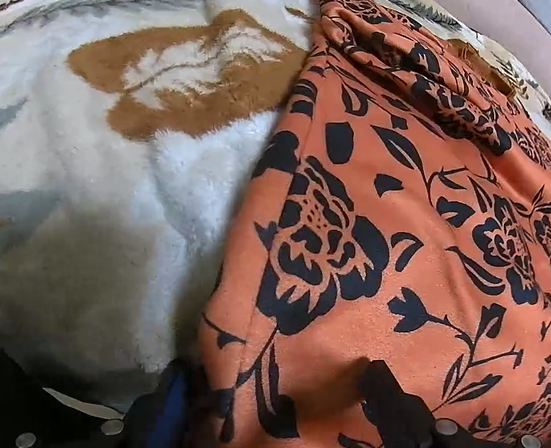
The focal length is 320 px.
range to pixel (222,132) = 13 centimetres
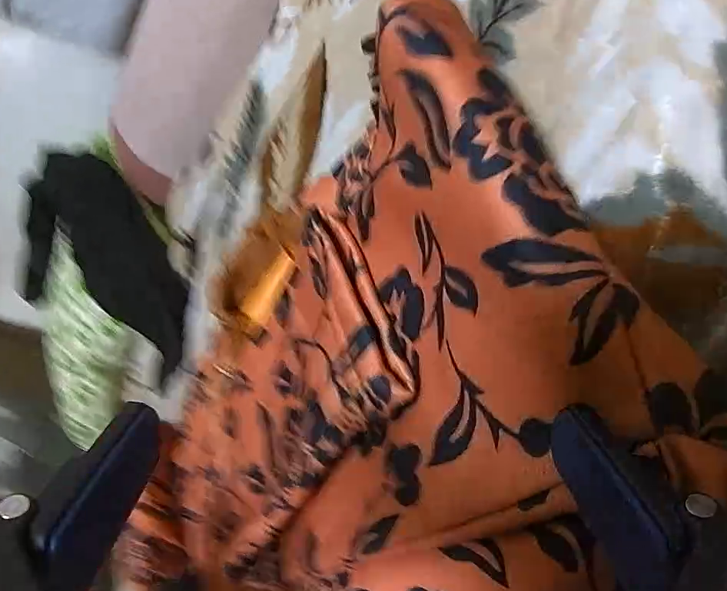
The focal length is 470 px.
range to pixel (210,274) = 50 centimetres
